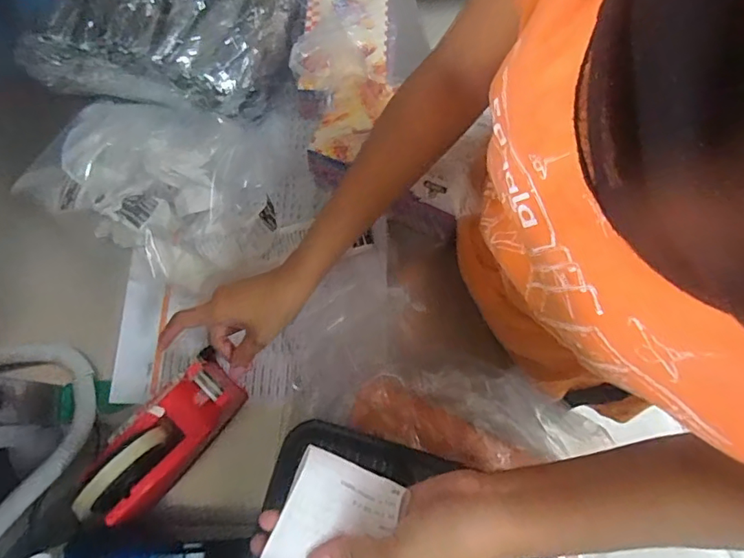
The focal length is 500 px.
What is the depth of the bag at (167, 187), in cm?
57.3
